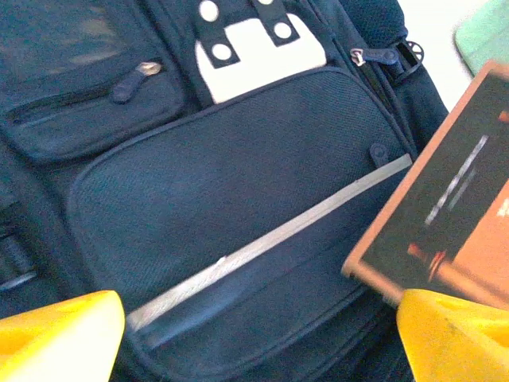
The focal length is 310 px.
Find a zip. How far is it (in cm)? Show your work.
Pixel: (37, 109)
Edges: (16, 124), (144, 79)
Size in the image = sqrt((144 - 16)**2 + (124 - 79)**2) = 136 px
True size ~ 8.3 cm
Distance = focal length * true size / size in the image = 310 * 8.3 / 136 = 18.9 cm
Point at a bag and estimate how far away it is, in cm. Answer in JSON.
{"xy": [202, 153], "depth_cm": 21.1}
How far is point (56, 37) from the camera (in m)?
0.219
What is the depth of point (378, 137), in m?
0.242
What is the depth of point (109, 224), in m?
0.182
